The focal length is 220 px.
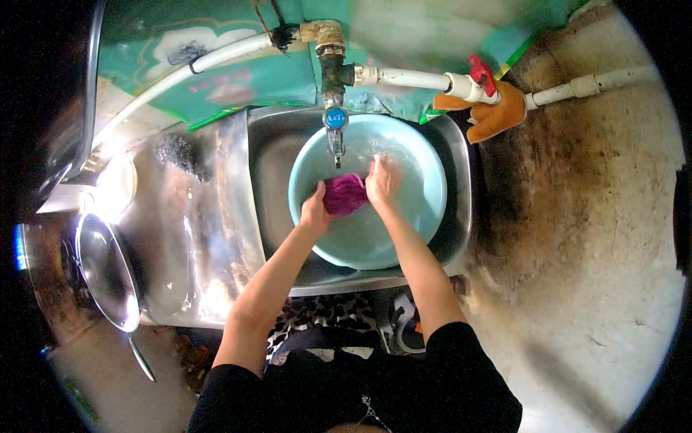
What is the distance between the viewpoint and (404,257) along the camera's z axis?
0.393 metres

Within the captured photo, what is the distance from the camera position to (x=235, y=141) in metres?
0.369

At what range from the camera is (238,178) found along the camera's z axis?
0.382m

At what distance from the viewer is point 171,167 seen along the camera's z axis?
14.51 inches

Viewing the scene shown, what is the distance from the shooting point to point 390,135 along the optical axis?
47.1cm

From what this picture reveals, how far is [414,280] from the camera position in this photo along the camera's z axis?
0.363m

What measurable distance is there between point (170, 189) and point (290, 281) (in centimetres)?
35.5

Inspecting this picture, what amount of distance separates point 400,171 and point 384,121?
0.122m

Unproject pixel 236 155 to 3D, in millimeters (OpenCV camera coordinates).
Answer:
(-230, -126, 374)

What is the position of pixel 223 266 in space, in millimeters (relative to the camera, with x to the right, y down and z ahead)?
(-276, 97, 399)

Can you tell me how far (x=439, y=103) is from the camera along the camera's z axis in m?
0.335

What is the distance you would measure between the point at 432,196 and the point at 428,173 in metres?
0.054

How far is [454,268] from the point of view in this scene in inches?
18.35

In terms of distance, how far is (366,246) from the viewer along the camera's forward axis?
0.488 meters

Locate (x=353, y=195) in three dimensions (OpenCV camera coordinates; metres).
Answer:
(-0.004, -0.057, 0.500)
